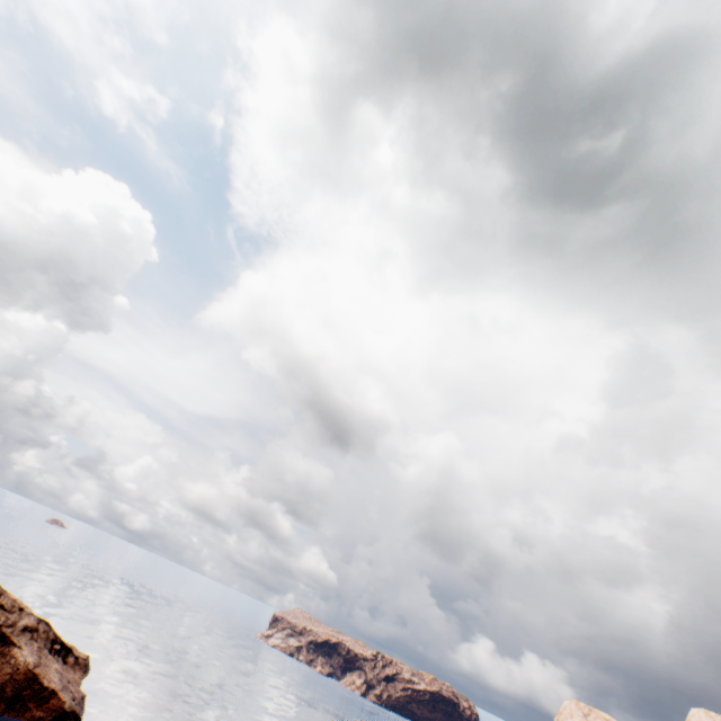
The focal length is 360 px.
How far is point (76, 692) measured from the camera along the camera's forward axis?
164ft

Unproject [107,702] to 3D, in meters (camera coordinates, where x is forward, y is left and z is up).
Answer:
(53.75, 37.71, -50.98)

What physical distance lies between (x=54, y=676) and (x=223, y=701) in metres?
41.5

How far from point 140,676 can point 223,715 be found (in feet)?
56.6

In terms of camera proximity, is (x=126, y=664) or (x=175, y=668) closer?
(x=126, y=664)

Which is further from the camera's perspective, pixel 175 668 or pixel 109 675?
pixel 175 668

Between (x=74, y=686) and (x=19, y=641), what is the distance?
11.9m

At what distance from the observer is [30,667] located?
146 ft

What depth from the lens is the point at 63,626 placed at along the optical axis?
243 ft

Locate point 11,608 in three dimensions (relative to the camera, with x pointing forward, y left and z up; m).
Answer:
(47.94, 46.36, -33.03)

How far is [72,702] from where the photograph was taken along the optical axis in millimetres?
46125

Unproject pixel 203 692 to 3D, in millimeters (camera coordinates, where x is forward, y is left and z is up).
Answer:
(73875, 32205, -67988)

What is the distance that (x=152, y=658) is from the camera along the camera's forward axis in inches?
3123

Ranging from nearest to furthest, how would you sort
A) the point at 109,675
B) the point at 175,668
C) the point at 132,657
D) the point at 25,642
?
the point at 25,642, the point at 109,675, the point at 132,657, the point at 175,668

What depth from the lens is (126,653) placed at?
75.2 metres

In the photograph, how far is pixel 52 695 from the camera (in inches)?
1747

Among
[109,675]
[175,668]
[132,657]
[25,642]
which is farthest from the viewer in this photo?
[175,668]

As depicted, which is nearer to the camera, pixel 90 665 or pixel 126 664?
pixel 90 665

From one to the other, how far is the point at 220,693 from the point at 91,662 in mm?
28348

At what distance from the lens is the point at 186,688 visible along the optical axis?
7162 centimetres

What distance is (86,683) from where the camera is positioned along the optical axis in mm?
56281

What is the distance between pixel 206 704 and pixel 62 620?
37.1 metres

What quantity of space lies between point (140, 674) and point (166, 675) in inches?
284
